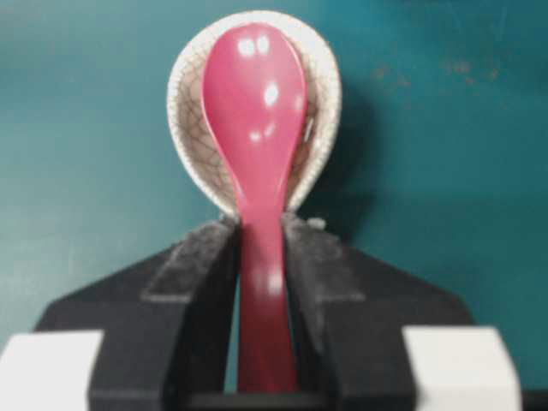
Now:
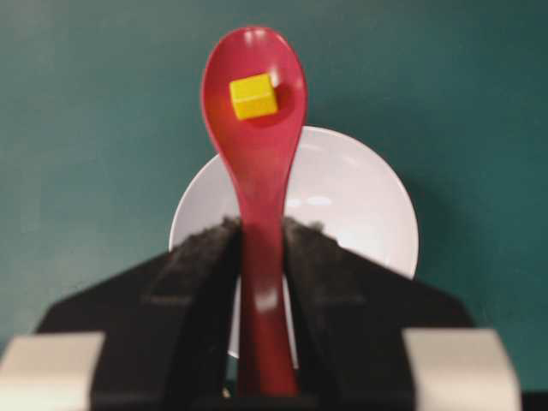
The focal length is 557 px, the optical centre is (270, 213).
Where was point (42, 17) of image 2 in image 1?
out of view
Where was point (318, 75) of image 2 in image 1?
out of view
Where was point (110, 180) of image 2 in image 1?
out of view
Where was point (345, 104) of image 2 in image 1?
out of view
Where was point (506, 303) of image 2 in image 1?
out of view
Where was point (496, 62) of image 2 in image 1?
out of view
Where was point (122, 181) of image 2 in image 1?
out of view
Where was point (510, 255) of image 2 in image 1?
out of view
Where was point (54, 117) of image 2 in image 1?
out of view
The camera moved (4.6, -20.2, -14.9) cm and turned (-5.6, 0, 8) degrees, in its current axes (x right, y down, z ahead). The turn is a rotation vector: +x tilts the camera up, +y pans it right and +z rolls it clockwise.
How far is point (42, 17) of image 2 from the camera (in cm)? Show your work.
In image 1: out of view, so can't triangulate
Estimated depth ≈ 53.7 cm
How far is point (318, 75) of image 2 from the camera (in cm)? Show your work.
In image 1: out of view, so can't triangulate
Estimated depth ≈ 45.1 cm
